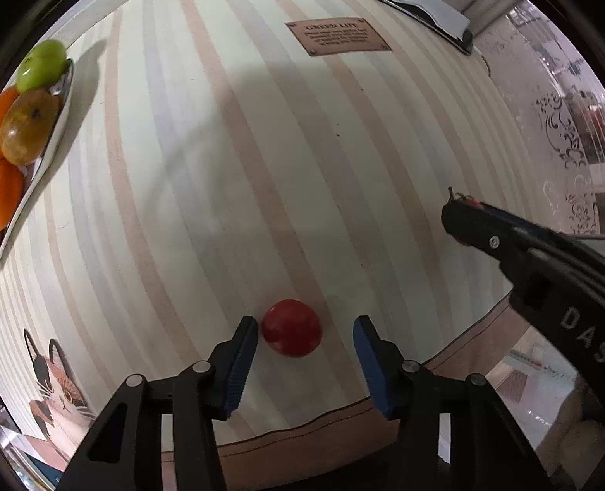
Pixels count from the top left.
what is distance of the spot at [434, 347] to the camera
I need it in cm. 14.4 cm
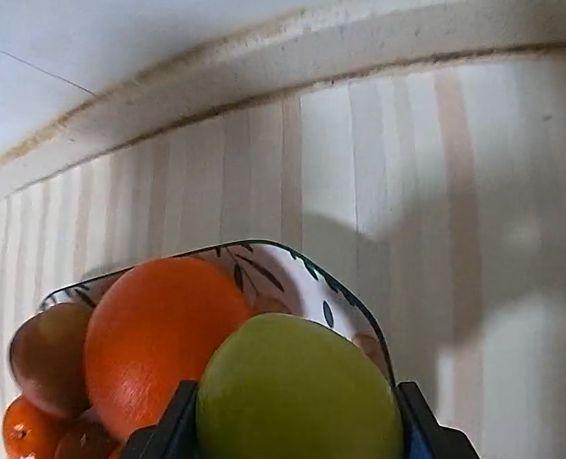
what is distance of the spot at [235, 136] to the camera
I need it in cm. 24.1 cm
